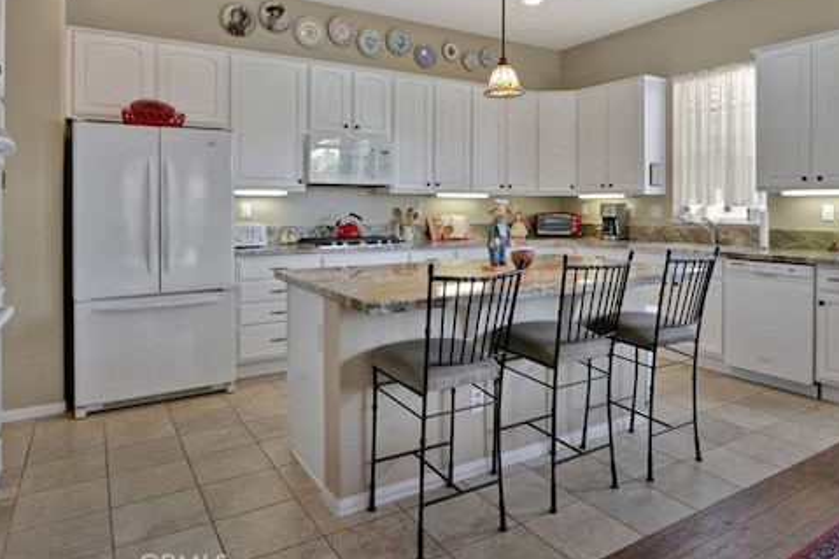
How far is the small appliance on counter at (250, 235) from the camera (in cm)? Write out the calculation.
Edges: (233, 235), (267, 235)
Real size ≈ 26.0 cm
Size in the image = 267 − 233 = 34 px
Focal length ≈ 590 px
Depth = focal length × real size ÷ size in the image = 590 × 26.0 ÷ 34 = 451.2 cm
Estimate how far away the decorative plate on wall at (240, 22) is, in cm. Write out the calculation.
Edges: (219, 20), (256, 20)
Real size ≈ 29.7 cm
Size in the image = 256 − 219 = 37 px
Depth = focal length × real size ÷ size in the image = 590 × 29.7 ÷ 37 = 473.6 cm
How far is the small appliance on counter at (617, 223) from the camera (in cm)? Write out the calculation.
Edges: (616, 202), (616, 240)
Real size ≈ 37.6 cm
Size in the image = 240 − 202 = 38 px
Depth = focal length × real size ÷ size in the image = 590 × 37.6 ÷ 38 = 583.8 cm
